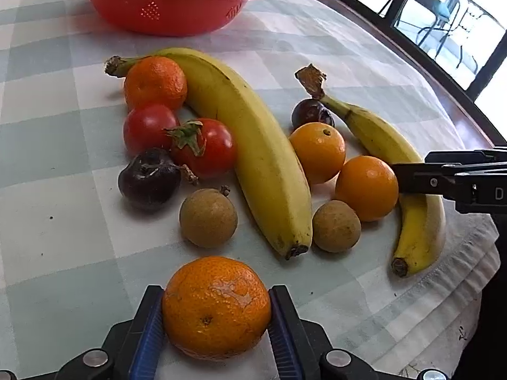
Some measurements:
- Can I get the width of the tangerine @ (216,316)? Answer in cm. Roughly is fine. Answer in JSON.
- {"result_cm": 4}
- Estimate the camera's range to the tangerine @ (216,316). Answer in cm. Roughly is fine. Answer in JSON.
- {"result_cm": 10}
